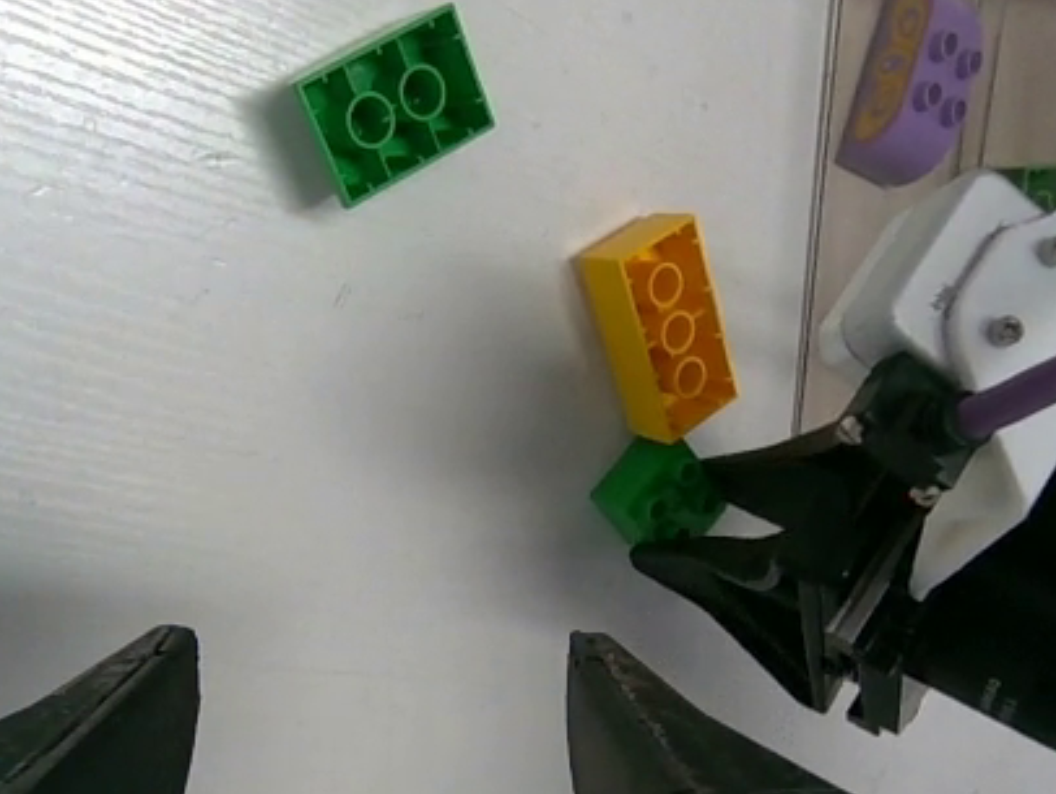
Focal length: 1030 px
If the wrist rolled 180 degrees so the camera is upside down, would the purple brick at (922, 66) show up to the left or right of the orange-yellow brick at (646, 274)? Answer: left
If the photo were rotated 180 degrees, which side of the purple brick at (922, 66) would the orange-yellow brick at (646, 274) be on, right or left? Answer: right
